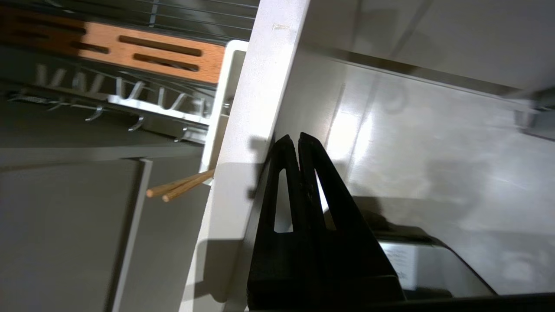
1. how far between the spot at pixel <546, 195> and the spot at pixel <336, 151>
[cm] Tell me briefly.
Straight line: 56.0 cm.
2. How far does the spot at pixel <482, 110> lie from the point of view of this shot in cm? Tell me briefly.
76.3 cm or so.
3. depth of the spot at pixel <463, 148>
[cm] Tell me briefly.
It's 77.5 cm away.
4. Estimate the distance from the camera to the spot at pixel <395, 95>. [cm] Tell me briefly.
81.0 cm from the camera.
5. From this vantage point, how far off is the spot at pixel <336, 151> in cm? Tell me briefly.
I'd say 86.7 cm.
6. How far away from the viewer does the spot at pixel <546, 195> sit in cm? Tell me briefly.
Roughly 72.7 cm.
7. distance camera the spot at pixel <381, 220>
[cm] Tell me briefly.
I'd estimate 85.2 cm.
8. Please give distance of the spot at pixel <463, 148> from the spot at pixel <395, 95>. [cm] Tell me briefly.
Estimated: 23.8 cm.
